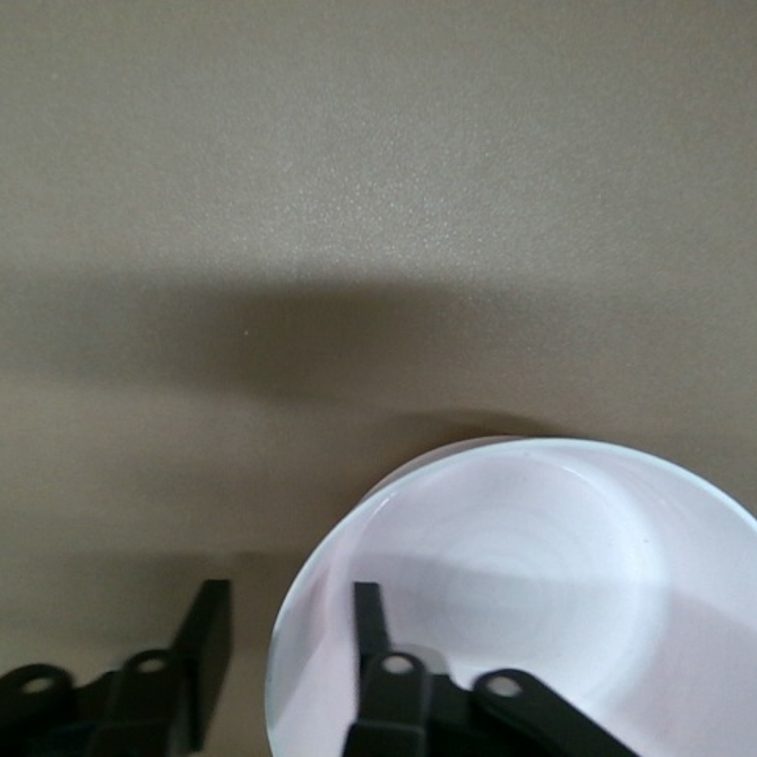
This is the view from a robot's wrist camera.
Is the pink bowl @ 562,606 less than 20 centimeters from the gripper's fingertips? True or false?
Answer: true
